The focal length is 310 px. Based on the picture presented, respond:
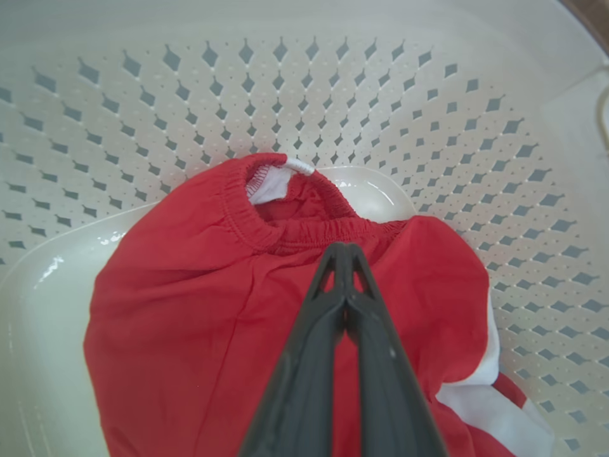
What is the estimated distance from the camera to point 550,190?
130 millimetres

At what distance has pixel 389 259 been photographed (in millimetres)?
163

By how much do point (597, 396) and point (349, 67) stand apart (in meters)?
0.187

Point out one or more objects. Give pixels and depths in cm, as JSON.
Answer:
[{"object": "clothing", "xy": [188, 304], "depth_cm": 15.5}, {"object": "basket", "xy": [315, 95], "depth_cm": 15.5}]

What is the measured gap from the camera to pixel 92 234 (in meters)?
0.187

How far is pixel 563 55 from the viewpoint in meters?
0.108

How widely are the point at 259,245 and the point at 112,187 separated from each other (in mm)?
81

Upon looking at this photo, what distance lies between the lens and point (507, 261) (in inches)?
6.19

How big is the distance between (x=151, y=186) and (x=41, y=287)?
8.1cm

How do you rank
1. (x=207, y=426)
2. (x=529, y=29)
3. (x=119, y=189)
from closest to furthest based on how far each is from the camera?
(x=529, y=29), (x=207, y=426), (x=119, y=189)

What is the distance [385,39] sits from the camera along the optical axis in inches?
5.07

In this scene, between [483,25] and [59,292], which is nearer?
[483,25]

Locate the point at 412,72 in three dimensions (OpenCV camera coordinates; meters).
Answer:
(0.051, -0.074, 0.144)

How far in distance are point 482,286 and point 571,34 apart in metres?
0.116

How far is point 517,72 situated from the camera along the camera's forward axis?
0.121m

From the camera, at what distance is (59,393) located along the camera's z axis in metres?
0.170

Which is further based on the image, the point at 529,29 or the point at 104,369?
the point at 104,369

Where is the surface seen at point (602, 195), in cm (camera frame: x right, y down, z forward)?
(12.3, -1.4, 11.2)
